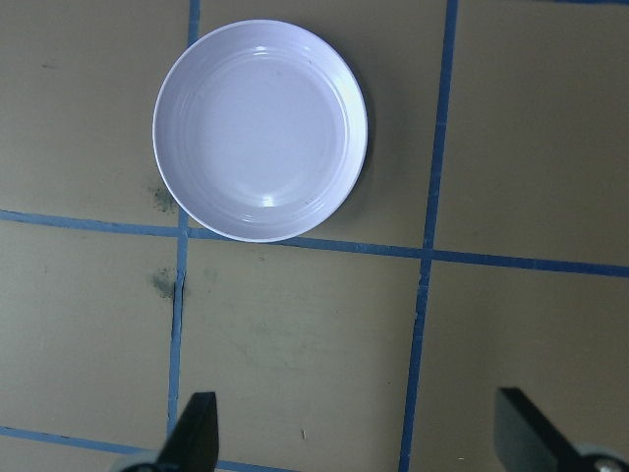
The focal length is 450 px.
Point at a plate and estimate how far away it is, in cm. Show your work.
Pixel: (260, 115)
Edges: (259, 20), (259, 241)
Apparent size = 241 - 20 = 221 px
Actual size ~ 19.7 cm
Distance = focal length * actual size / apparent size = 450 * 19.7 / 221 = 40.1 cm
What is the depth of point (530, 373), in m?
0.426
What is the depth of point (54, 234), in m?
0.466
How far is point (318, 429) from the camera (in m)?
0.454
